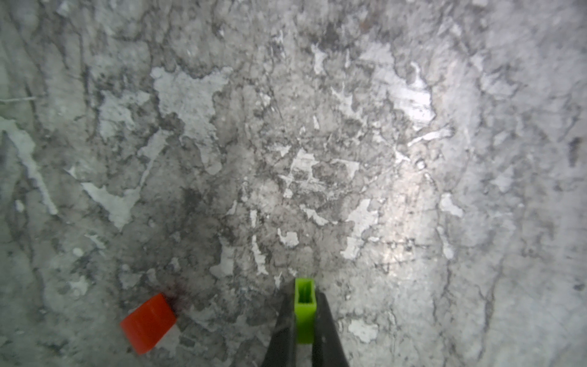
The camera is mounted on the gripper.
range to the small cap at (x=145, y=325) from gripper tips (centimetres)	6.7
